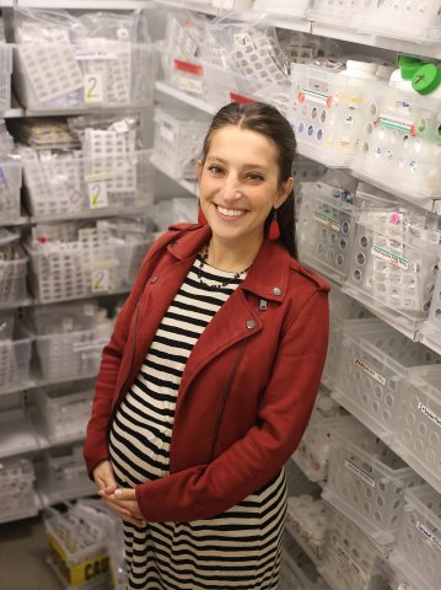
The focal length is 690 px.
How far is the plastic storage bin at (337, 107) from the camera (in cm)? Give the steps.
Edge pixels: (348, 61), (348, 167)
Real span ≈ 26.4 cm
Apparent span = 167 - 61 = 106 px
Distance from the camera = focal length · real span / apparent span = 690 · 26.4 / 106 = 171.8 cm
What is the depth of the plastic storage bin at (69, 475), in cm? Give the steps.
Edge pixels: (36, 485), (86, 469)
Real span ≈ 23.5 cm
Apparent span = √((86 - 36)² + (485 - 469)²) = 52 px
Distance from the camera = focal length · real span / apparent span = 690 · 23.5 / 52 = 311.8 cm
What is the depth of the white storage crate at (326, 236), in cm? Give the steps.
Edge pixels: (330, 184), (320, 270)
Real span ≈ 23.9 cm
Apparent span = √((330 - 320)² + (270 - 184)²) = 87 px
Distance from the camera = focal length · real span / apparent span = 690 · 23.9 / 87 = 189.6 cm
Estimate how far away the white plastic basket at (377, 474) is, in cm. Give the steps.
Edge pixels: (341, 418), (387, 546)
Real span ≈ 38.2 cm
Apparent span = √((387 - 341)² + (546 - 418)²) = 136 px
Distance from the camera = focal length · real span / apparent span = 690 · 38.2 / 136 = 193.8 cm
